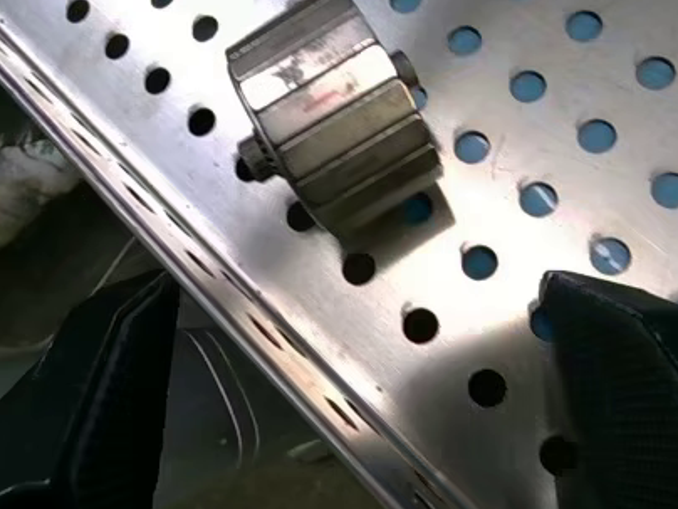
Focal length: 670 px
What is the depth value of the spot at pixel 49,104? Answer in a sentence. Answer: Along the camera's viewing axis, the spot at pixel 49,104 is 0.142 meters out.
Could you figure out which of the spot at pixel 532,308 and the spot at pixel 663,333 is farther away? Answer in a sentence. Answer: Measured from the camera, the farther of the spot at pixel 532,308 and the spot at pixel 663,333 is the spot at pixel 532,308.
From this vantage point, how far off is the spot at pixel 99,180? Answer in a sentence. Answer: From the lens, the spot at pixel 99,180 is about 0.130 meters away.
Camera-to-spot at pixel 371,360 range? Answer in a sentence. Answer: The camera depth at the spot at pixel 371,360 is 0.118 meters.
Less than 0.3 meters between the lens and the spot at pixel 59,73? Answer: yes
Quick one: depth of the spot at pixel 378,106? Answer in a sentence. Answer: The distance from the camera to the spot at pixel 378,106 comes out to 0.100 meters.
